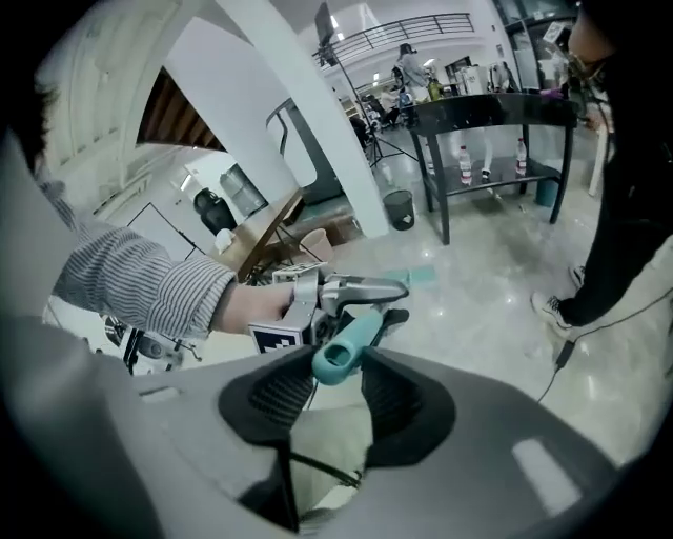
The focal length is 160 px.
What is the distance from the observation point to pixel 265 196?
148.6 centimetres

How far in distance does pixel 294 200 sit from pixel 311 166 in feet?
3.270

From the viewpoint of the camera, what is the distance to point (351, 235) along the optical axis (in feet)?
4.765

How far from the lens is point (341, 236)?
1.479 metres

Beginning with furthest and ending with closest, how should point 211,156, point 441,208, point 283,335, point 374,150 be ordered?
point 211,156
point 374,150
point 441,208
point 283,335

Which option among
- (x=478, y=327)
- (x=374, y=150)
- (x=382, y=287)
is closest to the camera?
(x=382, y=287)

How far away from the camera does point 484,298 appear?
663mm

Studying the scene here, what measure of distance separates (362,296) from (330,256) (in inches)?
50.54

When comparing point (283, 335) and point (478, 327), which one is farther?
point (478, 327)

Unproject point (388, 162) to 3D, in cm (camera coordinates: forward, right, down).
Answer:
(141.0, 51.8, -108.3)

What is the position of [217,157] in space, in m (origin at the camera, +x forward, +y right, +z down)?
(2.426, -2.525, -2.319)

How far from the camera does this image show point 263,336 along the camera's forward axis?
5.86 inches

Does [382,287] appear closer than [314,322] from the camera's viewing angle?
No

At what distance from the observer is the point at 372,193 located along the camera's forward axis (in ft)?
3.634

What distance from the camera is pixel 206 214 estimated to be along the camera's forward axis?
1012mm

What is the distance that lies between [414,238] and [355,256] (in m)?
0.506

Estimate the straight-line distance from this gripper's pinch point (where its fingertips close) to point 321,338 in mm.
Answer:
73

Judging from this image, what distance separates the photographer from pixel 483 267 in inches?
29.78

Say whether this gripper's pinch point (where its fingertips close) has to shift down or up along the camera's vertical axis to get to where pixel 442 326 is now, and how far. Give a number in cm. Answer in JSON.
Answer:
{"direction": "down", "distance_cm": 24.9}

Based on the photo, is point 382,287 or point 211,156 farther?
point 211,156

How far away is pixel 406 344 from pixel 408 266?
1.710 ft

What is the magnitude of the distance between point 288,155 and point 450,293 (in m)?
1.823

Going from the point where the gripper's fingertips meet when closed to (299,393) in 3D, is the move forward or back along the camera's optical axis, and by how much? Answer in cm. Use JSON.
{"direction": "back", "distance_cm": 1.9}

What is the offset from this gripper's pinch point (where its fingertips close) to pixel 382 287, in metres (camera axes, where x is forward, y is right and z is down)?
(0.086, 0.062, -0.029)

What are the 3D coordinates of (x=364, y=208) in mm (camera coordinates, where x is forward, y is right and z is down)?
(1217, 211, -476)

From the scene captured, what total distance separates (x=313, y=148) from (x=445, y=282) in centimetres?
151.4

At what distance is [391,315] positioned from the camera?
0.209 metres
